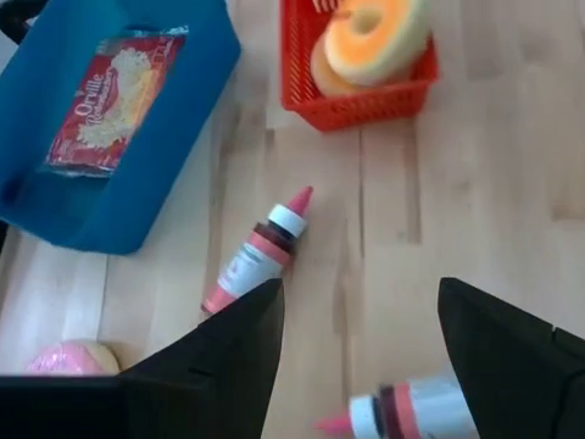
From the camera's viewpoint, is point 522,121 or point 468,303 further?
point 522,121

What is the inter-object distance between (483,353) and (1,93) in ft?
1.522

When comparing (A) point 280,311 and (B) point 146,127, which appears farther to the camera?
(B) point 146,127

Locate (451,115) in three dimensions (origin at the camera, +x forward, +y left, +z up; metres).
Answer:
(0.305, -0.127, 0.083)

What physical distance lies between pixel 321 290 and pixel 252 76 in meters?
0.218

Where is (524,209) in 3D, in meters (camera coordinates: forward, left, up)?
(0.265, -0.164, 0.007)

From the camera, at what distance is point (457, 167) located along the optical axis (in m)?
0.290

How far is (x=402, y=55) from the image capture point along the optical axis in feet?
0.856

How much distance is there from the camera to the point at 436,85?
1.039ft

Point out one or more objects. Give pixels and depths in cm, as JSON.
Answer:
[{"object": "blue bin", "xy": [123, 217], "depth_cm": 32.9}]

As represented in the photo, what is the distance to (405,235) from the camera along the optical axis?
28.7 centimetres

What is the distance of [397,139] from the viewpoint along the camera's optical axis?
1.026 feet

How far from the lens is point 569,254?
0.805ft

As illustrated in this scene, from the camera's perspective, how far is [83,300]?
0.364m

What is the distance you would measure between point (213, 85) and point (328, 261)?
0.657 ft

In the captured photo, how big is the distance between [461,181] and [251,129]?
18.8 centimetres

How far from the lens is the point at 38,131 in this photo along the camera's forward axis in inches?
16.69

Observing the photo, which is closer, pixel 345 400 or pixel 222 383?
pixel 222 383
